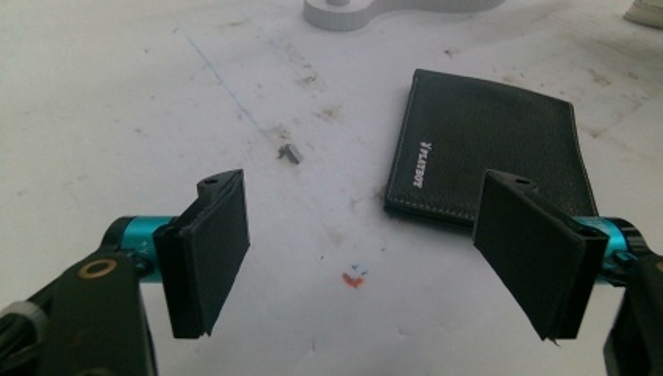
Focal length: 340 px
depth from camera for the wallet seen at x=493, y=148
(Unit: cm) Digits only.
18.2

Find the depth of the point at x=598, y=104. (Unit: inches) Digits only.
9.4

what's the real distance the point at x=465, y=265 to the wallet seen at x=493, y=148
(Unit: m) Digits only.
0.069

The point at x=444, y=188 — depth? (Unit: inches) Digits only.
6.4

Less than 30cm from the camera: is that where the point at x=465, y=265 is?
Yes

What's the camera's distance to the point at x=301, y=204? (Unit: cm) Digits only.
16.7

